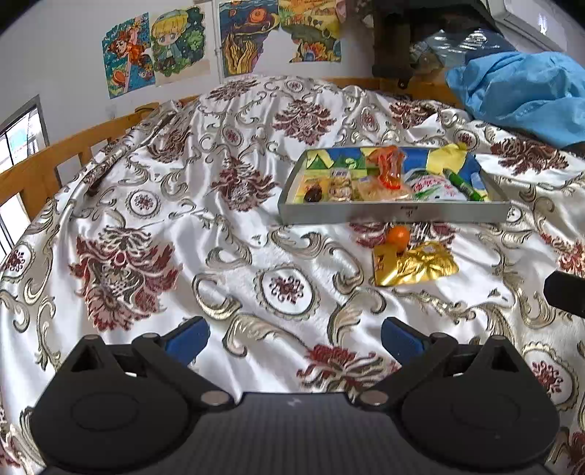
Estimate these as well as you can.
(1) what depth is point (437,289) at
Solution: It's about 9.9 inches away.
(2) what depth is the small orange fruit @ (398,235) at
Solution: It's about 12.1 inches away.
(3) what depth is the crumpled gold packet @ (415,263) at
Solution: It's about 11.1 inches away.
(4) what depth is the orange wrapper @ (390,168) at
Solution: It's about 15.3 inches away.
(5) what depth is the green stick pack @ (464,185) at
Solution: It's about 14.0 inches away.
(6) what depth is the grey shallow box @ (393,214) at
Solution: It's about 13.8 inches away.
